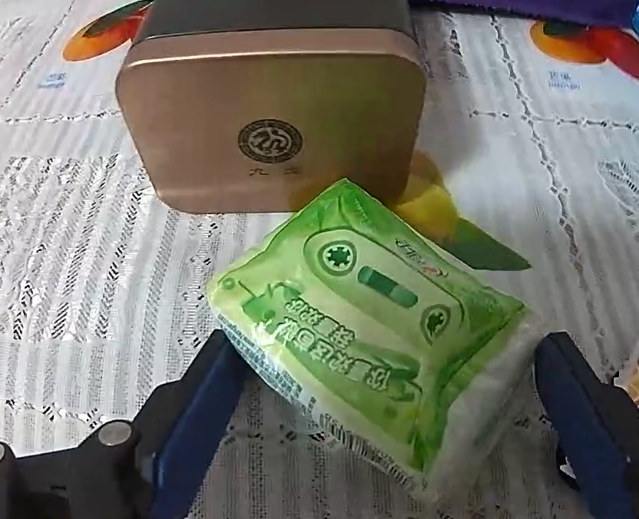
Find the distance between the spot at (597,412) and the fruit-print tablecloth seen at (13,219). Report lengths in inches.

Approx. 7.6 inches.

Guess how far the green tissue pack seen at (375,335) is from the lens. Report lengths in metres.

Approx. 0.104 metres.

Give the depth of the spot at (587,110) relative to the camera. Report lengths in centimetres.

Approx. 17.8 centimetres.

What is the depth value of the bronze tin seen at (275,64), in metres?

Approx. 0.105 metres.

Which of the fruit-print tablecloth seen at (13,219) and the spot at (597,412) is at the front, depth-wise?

The spot at (597,412).

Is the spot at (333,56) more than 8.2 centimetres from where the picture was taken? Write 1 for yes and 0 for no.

1

